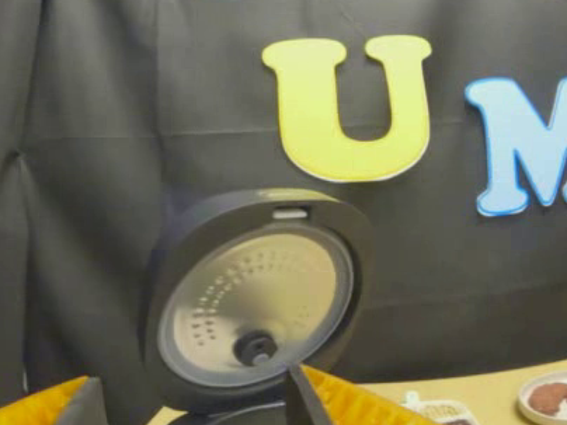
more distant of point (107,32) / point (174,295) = point (107,32)
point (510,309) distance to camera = 90cm
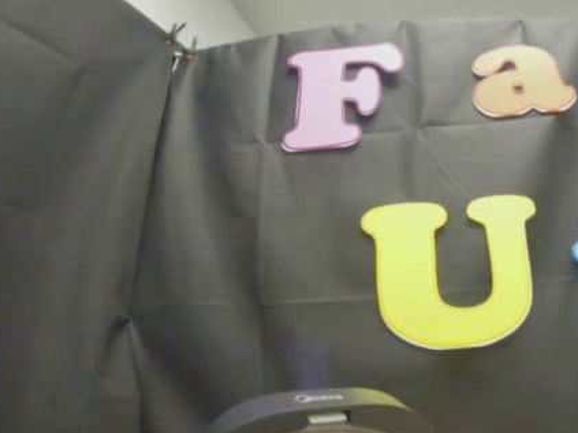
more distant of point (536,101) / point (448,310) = point (536,101)
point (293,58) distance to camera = 117cm
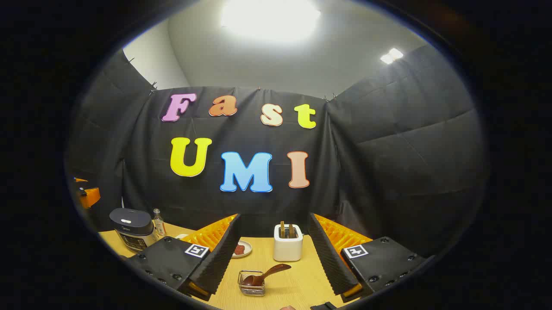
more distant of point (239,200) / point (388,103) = point (239,200)
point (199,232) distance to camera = 9cm
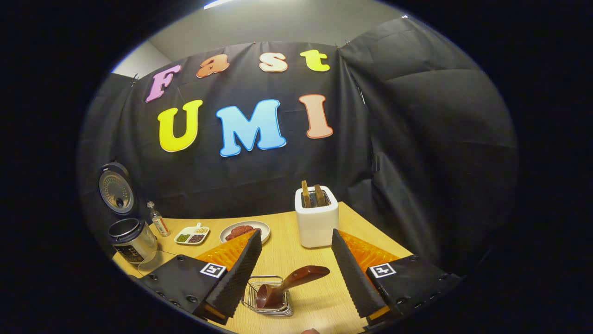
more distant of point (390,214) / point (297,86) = point (297,86)
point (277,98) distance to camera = 81cm
